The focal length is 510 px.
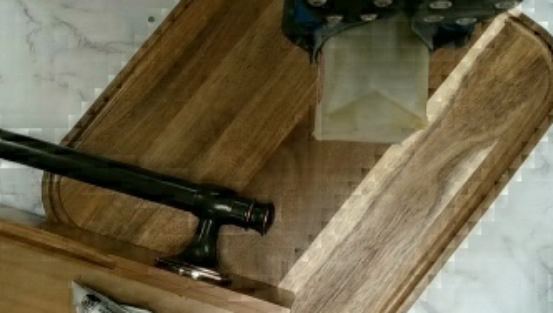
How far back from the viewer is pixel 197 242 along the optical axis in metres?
0.36

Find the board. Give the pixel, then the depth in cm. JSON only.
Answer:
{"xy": [225, 112], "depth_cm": 44.6}

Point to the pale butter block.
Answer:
(368, 87)

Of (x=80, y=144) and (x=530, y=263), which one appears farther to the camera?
(x=80, y=144)

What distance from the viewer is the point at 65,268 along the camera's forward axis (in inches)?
16.23

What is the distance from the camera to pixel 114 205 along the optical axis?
43.8 cm

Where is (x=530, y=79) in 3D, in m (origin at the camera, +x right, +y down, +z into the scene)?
(0.211, -0.064, 0.431)

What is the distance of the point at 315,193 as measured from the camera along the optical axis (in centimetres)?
42.9

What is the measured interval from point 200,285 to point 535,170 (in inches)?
11.35

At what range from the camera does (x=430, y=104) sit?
1.419 ft

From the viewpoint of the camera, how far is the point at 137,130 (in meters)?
0.45

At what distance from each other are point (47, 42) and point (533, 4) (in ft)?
1.44

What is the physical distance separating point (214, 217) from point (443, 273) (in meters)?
0.20

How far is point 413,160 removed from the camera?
0.43 metres

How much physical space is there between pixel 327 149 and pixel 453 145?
10.4cm

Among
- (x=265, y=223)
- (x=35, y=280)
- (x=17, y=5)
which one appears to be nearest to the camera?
(x=265, y=223)

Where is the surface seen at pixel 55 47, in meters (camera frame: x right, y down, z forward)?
(-0.206, -0.102, 0.477)

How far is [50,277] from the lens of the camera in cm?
41.4

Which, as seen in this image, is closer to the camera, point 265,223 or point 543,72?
point 265,223
